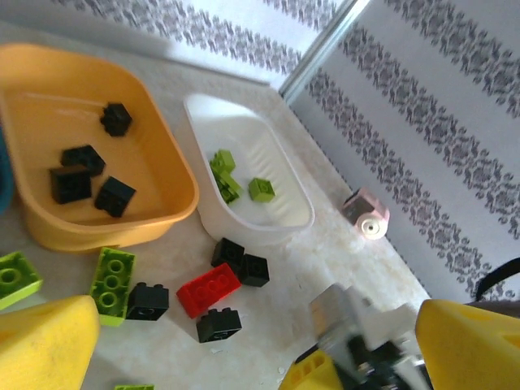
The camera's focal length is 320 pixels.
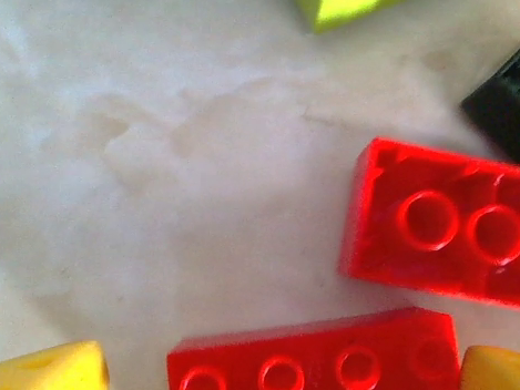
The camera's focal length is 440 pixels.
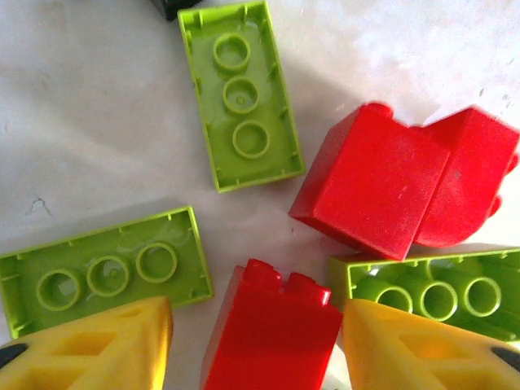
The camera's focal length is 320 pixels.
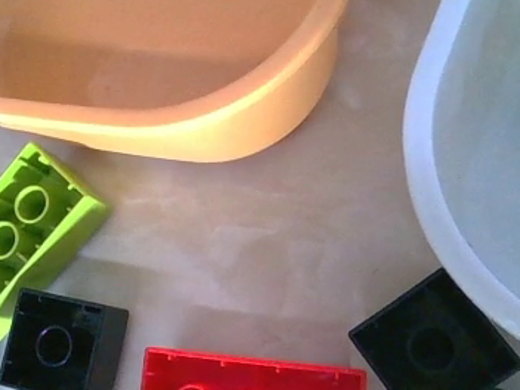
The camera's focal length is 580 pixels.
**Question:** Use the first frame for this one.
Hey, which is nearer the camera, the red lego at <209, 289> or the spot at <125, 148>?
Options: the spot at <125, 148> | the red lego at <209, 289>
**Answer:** the red lego at <209, 289>

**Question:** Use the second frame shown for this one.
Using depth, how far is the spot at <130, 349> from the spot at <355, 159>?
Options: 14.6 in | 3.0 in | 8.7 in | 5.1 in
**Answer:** 3.0 in

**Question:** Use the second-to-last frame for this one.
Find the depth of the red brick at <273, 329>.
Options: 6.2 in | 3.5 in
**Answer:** 3.5 in

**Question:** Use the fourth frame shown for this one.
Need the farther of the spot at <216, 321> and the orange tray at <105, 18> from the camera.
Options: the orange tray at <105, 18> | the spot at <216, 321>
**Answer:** the orange tray at <105, 18>

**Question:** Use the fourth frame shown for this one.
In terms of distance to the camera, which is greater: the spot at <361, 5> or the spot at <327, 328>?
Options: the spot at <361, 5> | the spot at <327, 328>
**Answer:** the spot at <361, 5>

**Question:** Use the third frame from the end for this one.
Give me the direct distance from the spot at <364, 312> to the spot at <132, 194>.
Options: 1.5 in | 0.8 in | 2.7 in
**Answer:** 2.7 in

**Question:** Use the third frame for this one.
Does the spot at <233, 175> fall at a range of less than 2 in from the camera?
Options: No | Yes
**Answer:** No

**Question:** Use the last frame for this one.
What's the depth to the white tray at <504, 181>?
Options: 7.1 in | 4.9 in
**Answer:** 7.1 in

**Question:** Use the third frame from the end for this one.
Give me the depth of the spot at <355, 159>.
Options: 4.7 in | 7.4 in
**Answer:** 4.7 in

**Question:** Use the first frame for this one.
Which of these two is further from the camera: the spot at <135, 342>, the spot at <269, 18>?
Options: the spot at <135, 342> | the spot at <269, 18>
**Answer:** the spot at <269, 18>

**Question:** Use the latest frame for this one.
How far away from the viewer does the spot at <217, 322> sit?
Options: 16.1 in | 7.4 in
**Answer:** 7.4 in

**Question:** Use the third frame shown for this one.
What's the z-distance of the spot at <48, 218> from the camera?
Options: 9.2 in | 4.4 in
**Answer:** 4.4 in

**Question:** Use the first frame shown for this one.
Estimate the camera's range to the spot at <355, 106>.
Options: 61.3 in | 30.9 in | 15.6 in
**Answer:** 30.9 in

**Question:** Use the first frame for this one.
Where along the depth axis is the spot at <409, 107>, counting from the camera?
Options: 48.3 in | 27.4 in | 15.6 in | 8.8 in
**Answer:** 27.4 in

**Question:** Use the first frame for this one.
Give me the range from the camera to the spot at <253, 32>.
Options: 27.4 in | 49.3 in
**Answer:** 27.4 in

